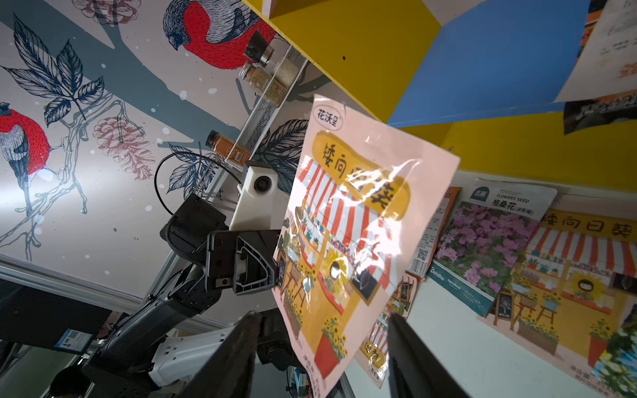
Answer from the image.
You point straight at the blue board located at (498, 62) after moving 0.207 meters right and 0.102 meters up.
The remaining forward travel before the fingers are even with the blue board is 0.237 meters.
